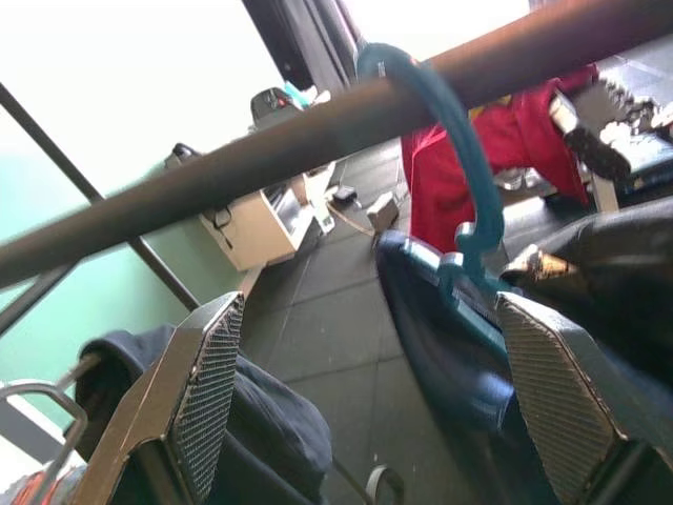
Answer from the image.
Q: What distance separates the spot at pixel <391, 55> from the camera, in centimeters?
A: ~13.1 cm
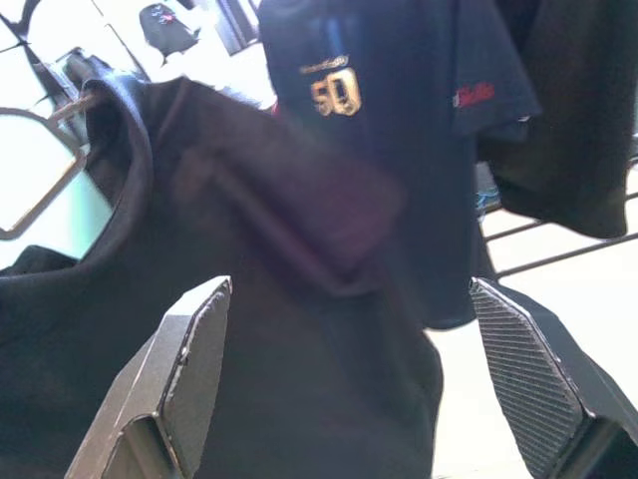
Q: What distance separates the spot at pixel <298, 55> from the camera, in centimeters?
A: ~57.1 cm
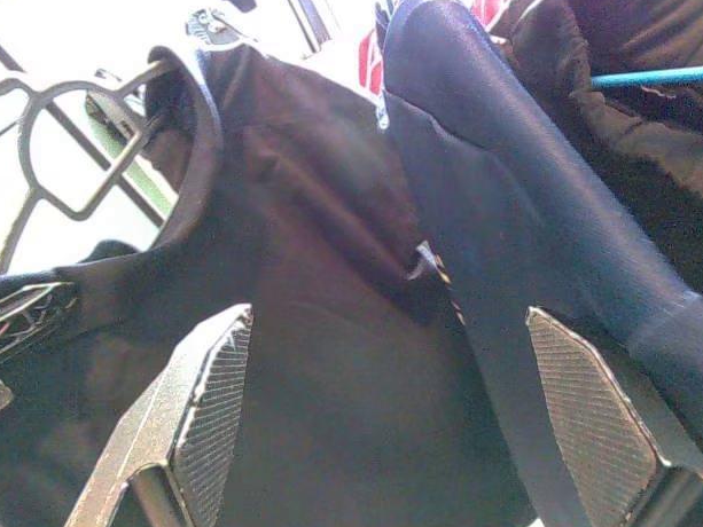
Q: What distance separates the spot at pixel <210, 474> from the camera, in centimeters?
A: ~8.0 cm
